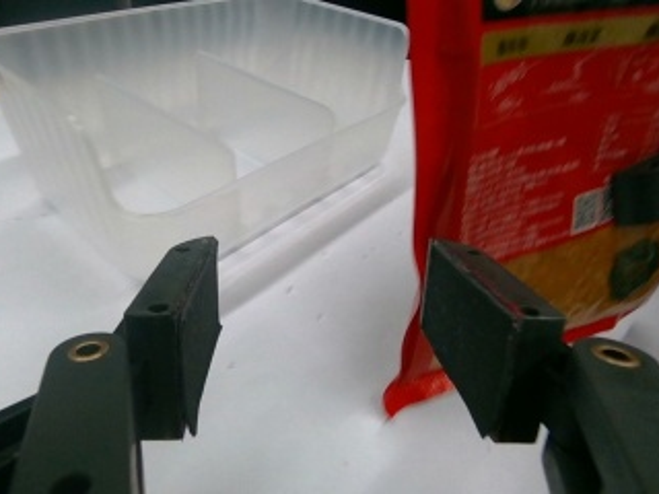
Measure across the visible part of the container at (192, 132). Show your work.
Real size ~ 22.8 cm
Edges: (27, 159), (400, 107)
Apparent size = sqrt((400 - 27)**2 + (159 - 107)**2) = 377 px
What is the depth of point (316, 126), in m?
0.267
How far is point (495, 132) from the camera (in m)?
0.130
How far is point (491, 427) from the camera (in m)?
0.074
